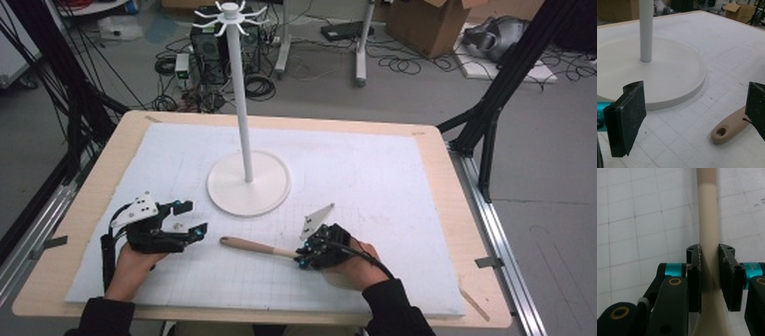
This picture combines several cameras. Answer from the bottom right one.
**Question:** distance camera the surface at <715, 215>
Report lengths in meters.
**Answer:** About 0.099m

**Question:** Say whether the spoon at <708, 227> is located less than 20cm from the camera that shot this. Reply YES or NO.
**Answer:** YES

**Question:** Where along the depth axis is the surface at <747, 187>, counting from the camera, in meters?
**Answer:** About 0.127m

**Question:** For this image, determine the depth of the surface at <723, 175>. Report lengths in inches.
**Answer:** About 5.3in

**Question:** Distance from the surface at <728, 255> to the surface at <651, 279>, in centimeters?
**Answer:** About 6.3cm

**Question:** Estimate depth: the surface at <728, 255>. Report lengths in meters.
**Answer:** About 0.079m

